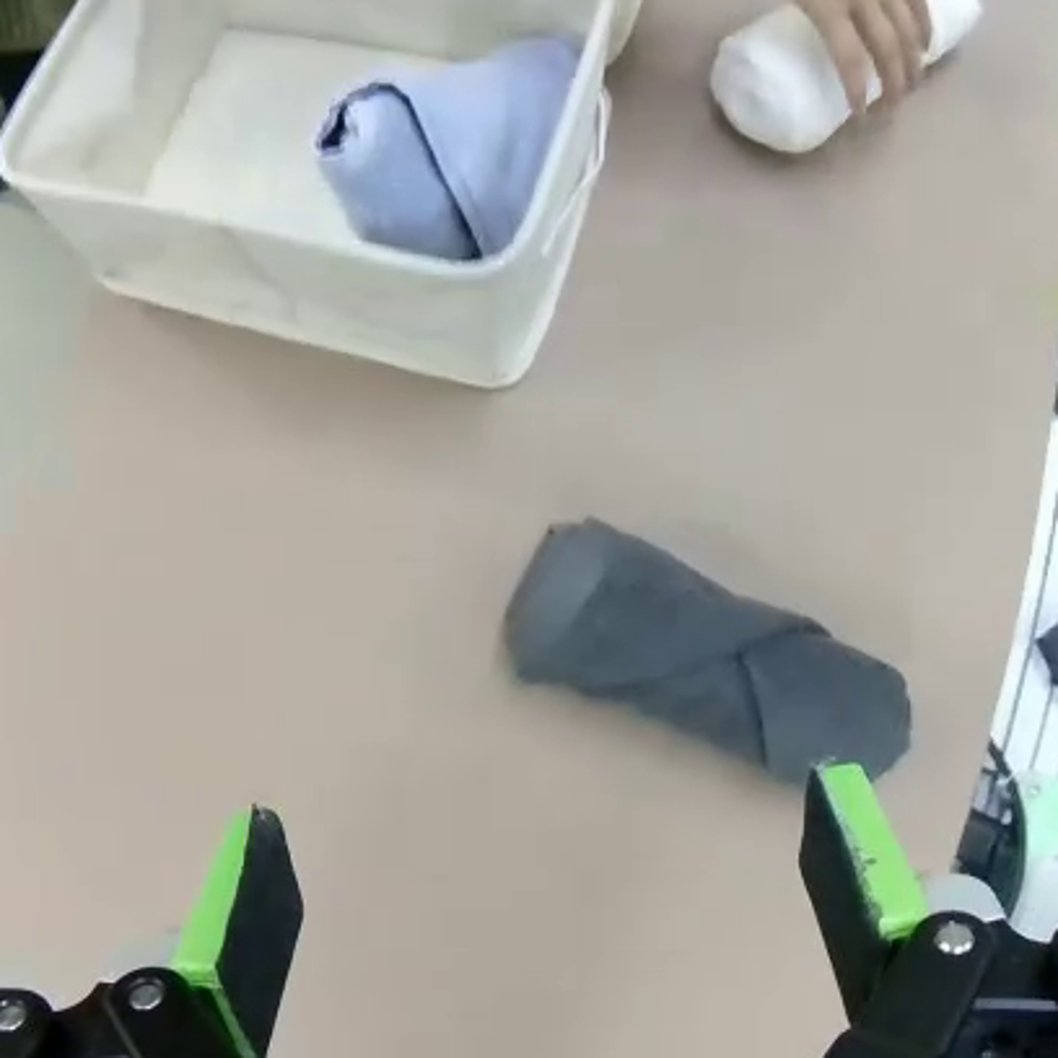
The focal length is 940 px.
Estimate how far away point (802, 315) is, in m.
0.517
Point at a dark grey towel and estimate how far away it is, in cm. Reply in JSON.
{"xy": [610, 618], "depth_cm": 42.5}
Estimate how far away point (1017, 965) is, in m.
0.087
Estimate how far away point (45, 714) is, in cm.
51.2
